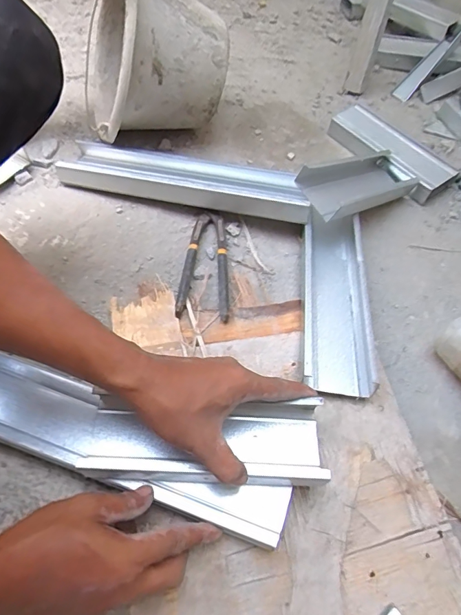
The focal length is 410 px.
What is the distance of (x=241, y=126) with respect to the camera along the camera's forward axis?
2.517ft

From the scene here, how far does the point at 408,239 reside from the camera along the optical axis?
63.4 centimetres

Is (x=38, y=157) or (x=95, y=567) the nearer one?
(x=95, y=567)

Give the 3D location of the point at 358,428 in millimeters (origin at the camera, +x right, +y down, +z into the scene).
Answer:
(137, 131, 444)

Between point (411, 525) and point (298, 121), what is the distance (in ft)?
2.229

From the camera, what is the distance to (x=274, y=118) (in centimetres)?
77.3

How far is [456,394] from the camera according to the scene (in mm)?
488

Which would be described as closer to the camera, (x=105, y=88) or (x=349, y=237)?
(x=349, y=237)

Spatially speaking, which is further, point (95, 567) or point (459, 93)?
point (459, 93)

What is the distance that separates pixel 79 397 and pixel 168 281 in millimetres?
201

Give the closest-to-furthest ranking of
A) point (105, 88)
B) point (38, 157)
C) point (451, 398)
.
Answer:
1. point (451, 398)
2. point (38, 157)
3. point (105, 88)

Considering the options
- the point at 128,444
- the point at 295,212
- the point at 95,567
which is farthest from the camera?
the point at 295,212

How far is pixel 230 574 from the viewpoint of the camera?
1.205ft

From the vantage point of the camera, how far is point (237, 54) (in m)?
0.887

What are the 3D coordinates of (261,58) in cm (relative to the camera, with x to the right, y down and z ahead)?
(6.5, -53.1, 88.3)

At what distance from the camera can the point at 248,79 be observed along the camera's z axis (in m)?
0.829

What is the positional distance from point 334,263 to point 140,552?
420 millimetres

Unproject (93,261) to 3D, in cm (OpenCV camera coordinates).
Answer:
(-18.7, -6.3, 56.4)

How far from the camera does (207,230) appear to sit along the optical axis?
606 mm

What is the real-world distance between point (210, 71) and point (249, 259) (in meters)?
0.286

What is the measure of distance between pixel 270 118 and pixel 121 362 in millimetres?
625

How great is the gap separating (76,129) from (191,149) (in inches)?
7.88

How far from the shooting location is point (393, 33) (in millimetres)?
957
